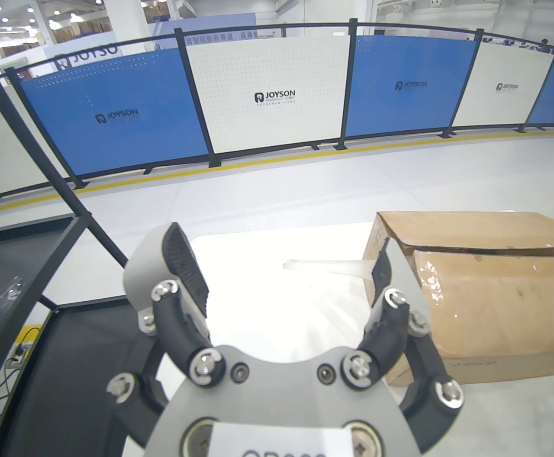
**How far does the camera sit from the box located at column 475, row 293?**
0.24 m

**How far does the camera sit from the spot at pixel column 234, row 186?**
1.96 m

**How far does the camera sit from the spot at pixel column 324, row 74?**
1.93 m

